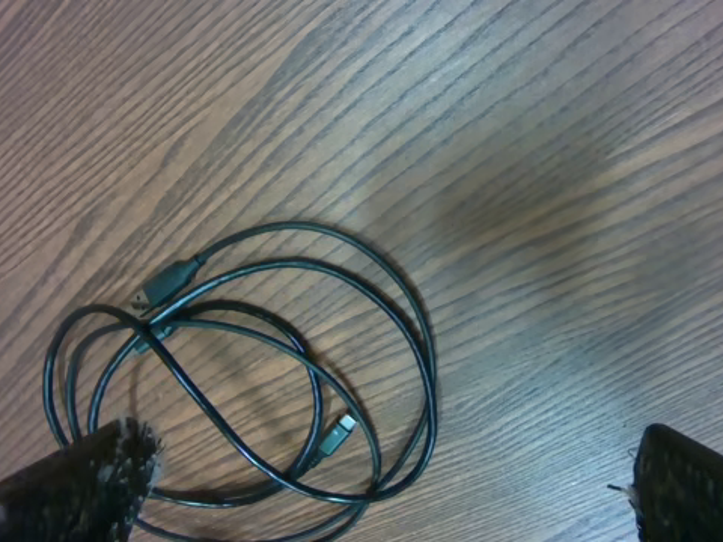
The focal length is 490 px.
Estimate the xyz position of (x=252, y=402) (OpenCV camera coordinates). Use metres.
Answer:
(-0.062, 0.076, 0.288)

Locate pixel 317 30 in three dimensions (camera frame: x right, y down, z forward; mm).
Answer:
(-20, -110, 226)

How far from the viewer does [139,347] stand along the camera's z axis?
11.57 inches

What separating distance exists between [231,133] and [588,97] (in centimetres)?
16.9

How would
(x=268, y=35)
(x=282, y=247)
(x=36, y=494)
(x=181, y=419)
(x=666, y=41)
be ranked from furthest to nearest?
(x=181, y=419) → (x=282, y=247) → (x=268, y=35) → (x=666, y=41) → (x=36, y=494)

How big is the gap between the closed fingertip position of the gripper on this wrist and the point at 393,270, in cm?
15.5

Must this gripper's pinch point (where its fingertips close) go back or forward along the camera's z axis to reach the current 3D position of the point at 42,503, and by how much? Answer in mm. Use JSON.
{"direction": "back", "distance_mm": 23}

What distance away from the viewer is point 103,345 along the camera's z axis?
30.3cm

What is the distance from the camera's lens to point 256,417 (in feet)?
0.951

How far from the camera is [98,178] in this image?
274 mm

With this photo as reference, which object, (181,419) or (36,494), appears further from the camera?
(181,419)

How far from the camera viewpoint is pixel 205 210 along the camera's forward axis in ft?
0.863

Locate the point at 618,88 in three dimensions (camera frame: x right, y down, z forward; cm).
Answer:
(11.0, -7.9, 20.0)

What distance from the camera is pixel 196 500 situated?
316 mm

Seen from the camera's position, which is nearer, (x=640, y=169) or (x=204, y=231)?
(x=640, y=169)

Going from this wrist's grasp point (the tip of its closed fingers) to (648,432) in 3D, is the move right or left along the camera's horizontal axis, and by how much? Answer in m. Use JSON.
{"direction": "right", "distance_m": 0.047}

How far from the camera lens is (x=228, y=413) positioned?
0.294 m

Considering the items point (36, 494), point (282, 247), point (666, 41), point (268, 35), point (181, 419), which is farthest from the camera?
point (181, 419)

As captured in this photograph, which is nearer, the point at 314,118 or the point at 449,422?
the point at 314,118

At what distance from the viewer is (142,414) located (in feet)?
1.016

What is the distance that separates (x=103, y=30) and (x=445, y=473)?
291mm

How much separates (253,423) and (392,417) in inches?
3.29

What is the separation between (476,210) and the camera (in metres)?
0.228

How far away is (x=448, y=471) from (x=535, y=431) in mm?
55

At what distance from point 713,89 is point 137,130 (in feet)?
0.889

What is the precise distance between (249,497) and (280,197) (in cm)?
18.5

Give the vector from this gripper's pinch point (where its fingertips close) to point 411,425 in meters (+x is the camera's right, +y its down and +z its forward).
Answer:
(0.021, 0.050, 0.172)
